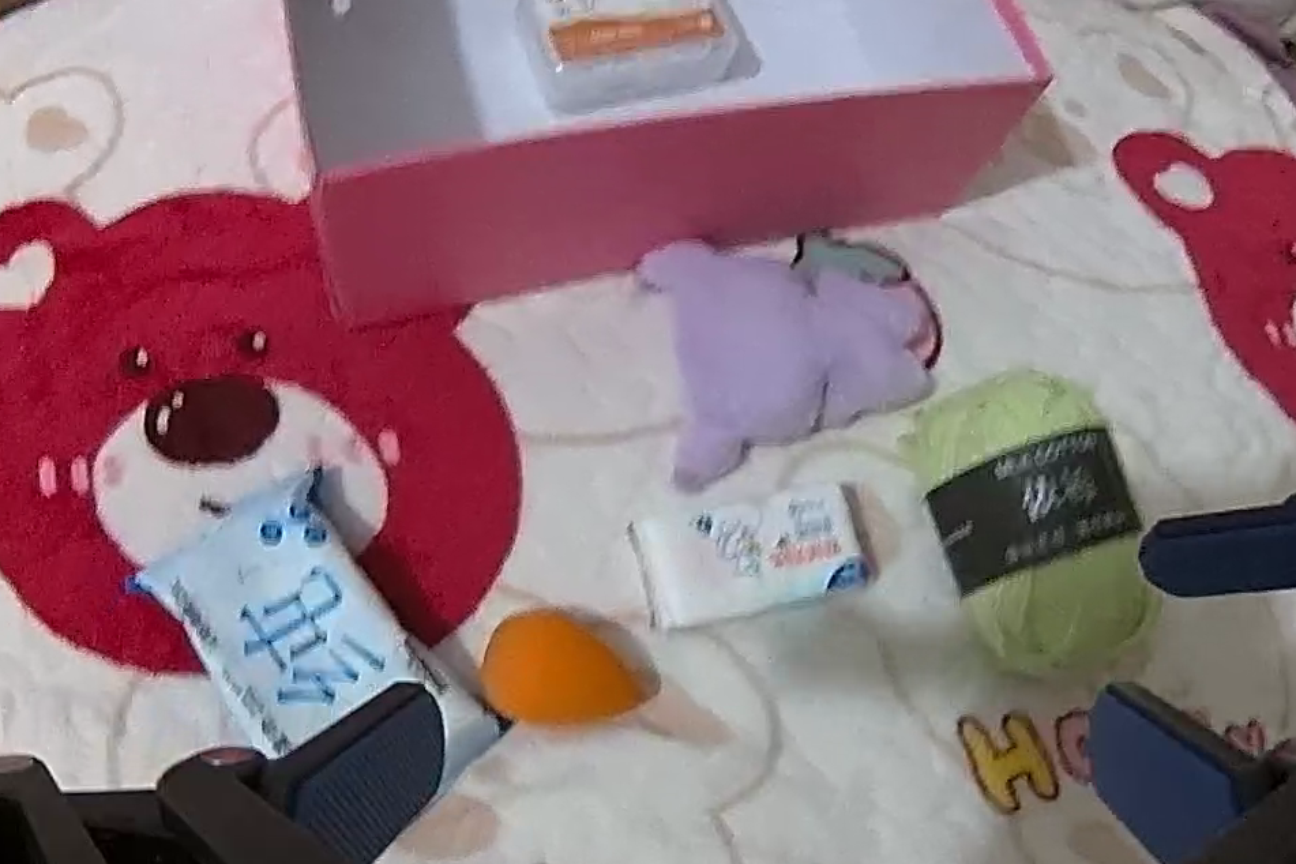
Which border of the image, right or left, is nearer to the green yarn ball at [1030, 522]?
right
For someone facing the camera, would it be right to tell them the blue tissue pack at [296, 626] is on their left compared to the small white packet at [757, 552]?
no
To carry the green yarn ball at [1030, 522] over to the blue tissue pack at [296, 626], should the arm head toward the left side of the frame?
yes
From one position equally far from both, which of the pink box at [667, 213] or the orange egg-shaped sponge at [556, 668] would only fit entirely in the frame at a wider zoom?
the pink box
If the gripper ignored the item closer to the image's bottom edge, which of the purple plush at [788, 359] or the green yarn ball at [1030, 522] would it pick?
the purple plush
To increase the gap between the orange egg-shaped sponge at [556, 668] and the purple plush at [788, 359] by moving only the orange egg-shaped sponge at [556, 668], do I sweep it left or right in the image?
left
